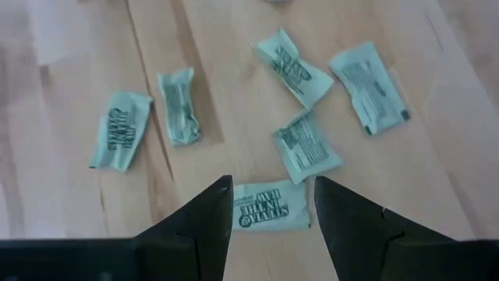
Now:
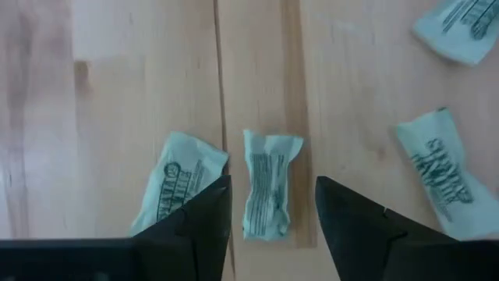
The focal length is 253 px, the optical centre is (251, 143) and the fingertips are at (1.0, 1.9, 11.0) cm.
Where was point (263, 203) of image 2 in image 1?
[177, 115]
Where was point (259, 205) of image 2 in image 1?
[175, 117]
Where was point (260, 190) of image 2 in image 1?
[173, 107]
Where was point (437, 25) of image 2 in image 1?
out of view
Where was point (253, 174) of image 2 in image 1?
[166, 97]
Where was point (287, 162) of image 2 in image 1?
[187, 85]
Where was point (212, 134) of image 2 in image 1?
[139, 86]
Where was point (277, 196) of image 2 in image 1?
[186, 109]
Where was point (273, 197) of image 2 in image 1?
[183, 109]
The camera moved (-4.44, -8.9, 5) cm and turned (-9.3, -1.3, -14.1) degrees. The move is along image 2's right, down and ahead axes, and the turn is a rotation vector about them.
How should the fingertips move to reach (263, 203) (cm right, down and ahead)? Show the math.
Same point in image 1: (177, 115)
Lens distortion: small
Corrected for the turn = (177, 115) rotated by (9.3, 1.3, 14.1) degrees = (195, 56)
Disparity in y = 56 - 203 = -147 px
Pixels from centre = 56 - 143 = -87 px
Depth = (focal length * move down - pixels from centre * move ahead) / disparity = (253 * (-8.9) - (-87) * 5) / (-147) = (-2251.7 - (-435)) / (-147) = -1816.7 / (-147) = 12.4 cm
Right of the camera = (x - centre x) * depth / focal length = (263 - 251) * 12.4 / 253 = 0.6 cm
Down from the camera = (y - centre y) * depth / focal length = (203 - 143) * 12.4 / 253 = 2.9 cm
Offset = (right, down, depth) - fingertips = (0.6, 2.9, 12.4) - (1.0, 1.9, 11.0) = (-0.4, 1.0, 1.4) cm
If I closed now, would that point be between the fingertips? maybe
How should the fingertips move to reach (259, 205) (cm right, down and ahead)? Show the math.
Same point in image 1: (175, 117)
Lens distortion: small
Corrected for the turn = (175, 117) rotated by (9.3, 1.3, 14.1) degrees = (193, 57)
Disparity in y = 57 - 205 = -148 px
Pixels from centre = 57 - 143 = -86 px
Depth = (focal length * move down - pixels from centre * move ahead) / disparity = (253 * (-8.9) - (-86) * 5) / (-148) = (-2251.7 - (-430)) / (-148) = -1821.7 / (-148) = 12.3 cm
Right of the camera = (x - centre x) * depth / focal length = (259 - 251) * 12.3 / 253 = 0.4 cm
Down from the camera = (y - centre y) * depth / focal length = (205 - 143) * 12.3 / 253 = 3.0 cm
Offset = (right, down, depth) - fingertips = (0.4, 3.0, 12.3) - (1.0, 1.9, 11.0) = (-0.6, 1.1, 1.3) cm
If I closed now, would that point be between the fingertips? maybe
